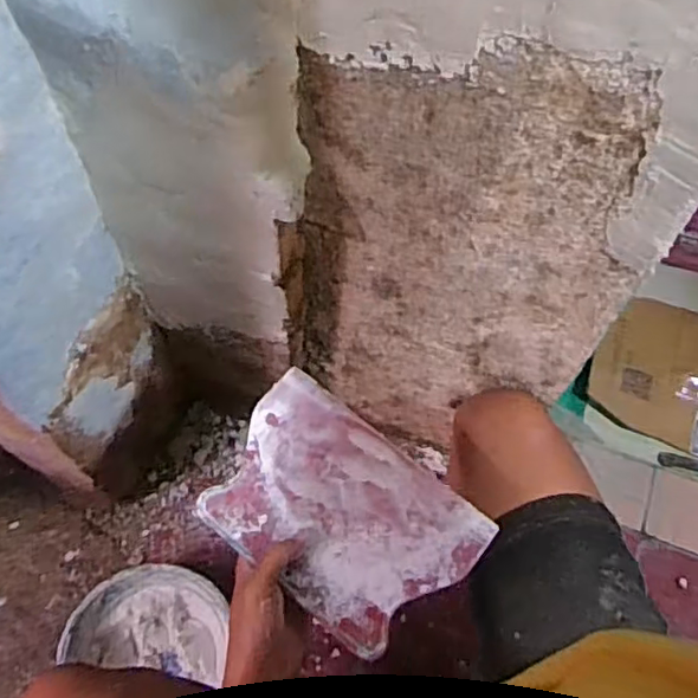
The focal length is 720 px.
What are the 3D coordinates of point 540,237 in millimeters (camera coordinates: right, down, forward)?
(149, -87, 557)

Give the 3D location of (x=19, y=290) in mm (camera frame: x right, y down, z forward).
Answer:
(-263, -47, 571)

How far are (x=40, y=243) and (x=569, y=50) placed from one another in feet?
1.369

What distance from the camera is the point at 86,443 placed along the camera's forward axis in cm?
81.2

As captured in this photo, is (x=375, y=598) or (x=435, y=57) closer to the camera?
(x=435, y=57)

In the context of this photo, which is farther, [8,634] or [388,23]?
[8,634]

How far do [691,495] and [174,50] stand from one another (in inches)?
35.70

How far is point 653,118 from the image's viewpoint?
0.431 metres

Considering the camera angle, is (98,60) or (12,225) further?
(12,225)

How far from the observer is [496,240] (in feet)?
1.901

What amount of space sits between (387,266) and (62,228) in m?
0.286

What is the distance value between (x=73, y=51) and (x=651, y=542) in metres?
0.933

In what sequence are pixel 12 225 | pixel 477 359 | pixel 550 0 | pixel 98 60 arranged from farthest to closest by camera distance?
pixel 477 359
pixel 12 225
pixel 98 60
pixel 550 0

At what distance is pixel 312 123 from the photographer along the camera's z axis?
540mm

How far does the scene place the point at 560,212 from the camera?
526 millimetres

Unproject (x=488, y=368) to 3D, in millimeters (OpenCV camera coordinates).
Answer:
(148, 21, 760)

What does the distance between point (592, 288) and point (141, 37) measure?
1.269ft

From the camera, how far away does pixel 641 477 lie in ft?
3.363

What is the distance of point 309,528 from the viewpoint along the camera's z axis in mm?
566

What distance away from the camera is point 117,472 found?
0.982m

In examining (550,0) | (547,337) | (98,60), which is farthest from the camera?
(547,337)

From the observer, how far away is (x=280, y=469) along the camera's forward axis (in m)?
0.581

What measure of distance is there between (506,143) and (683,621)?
0.799 m
